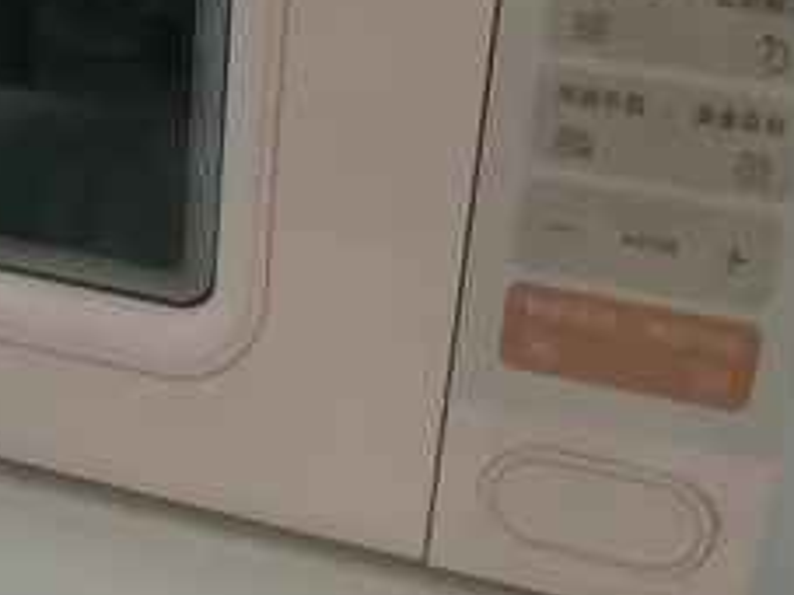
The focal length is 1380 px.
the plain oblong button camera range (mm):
341
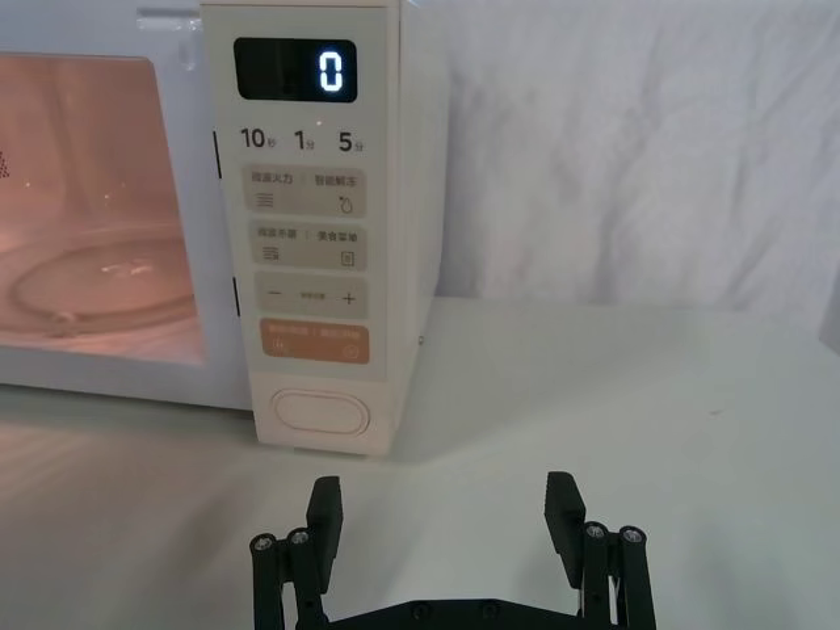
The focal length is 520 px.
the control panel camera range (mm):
247
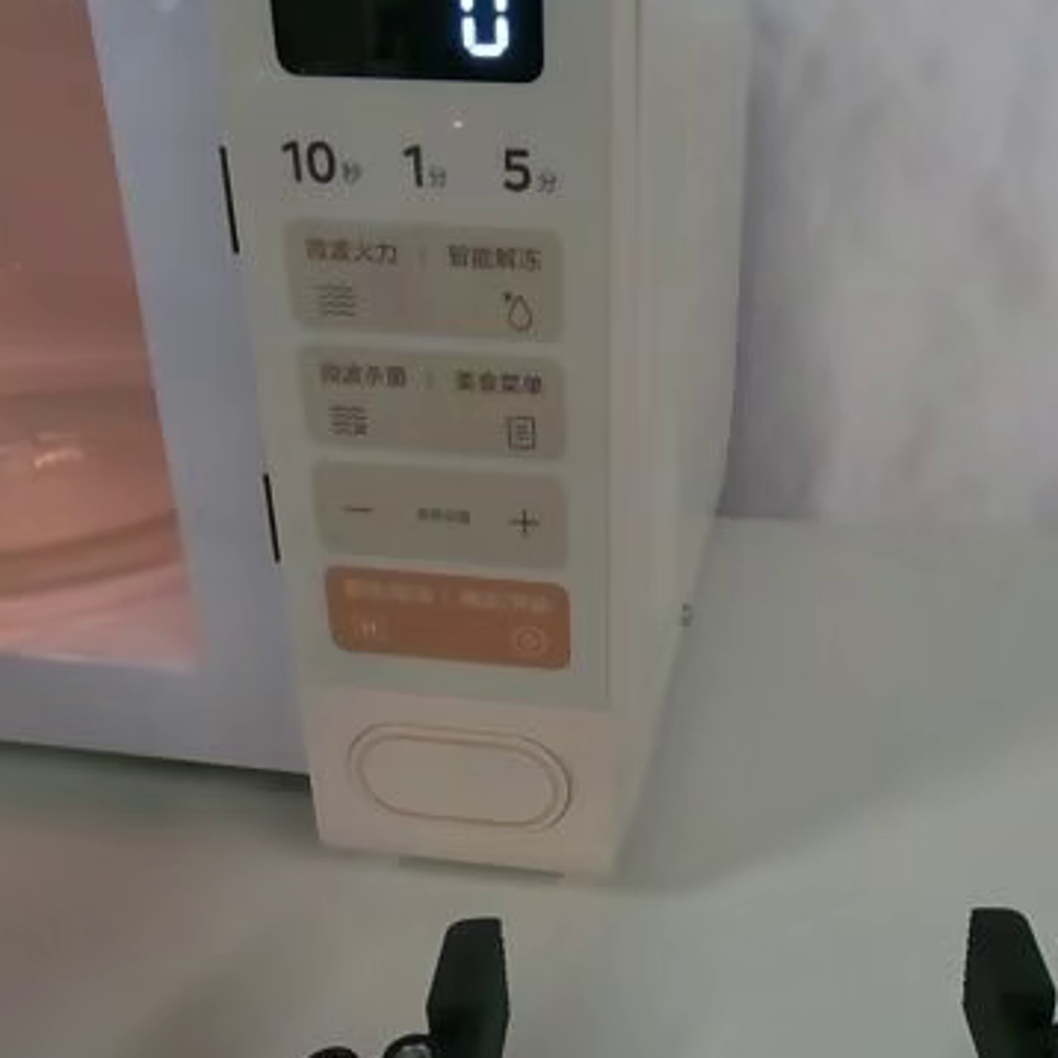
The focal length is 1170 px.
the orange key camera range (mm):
273
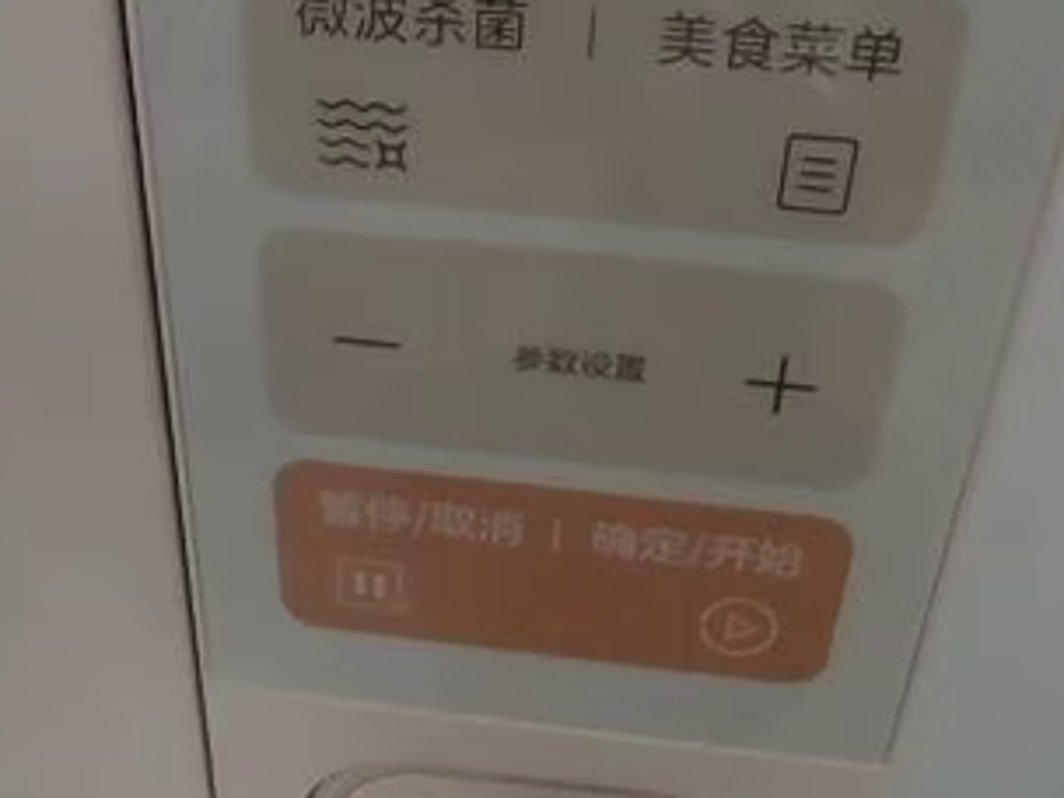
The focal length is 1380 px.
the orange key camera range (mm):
142
